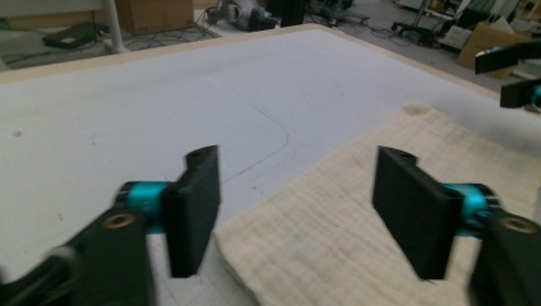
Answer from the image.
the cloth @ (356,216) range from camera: 7.7 inches.
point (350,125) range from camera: 11.5 inches.
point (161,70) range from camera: 13.0 inches.
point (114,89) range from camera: 11.2 inches.
